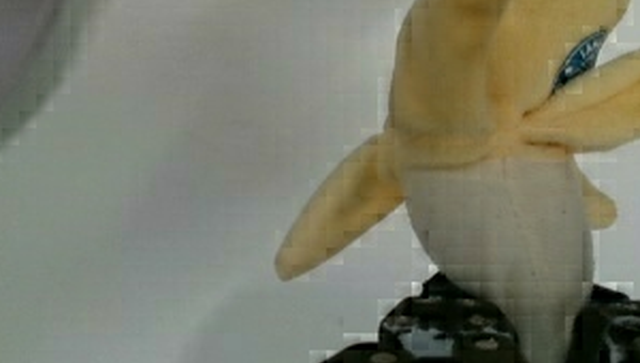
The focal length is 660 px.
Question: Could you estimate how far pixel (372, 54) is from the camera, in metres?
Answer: 0.316 metres.

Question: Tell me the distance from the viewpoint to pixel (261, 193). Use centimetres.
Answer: 32.5 centimetres.

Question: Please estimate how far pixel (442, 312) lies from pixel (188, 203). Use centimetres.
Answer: 22.1 centimetres.

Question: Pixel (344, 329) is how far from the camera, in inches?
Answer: 12.3 inches.

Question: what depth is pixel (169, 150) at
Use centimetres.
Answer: 33.4 centimetres.

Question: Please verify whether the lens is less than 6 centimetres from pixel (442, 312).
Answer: Nope.

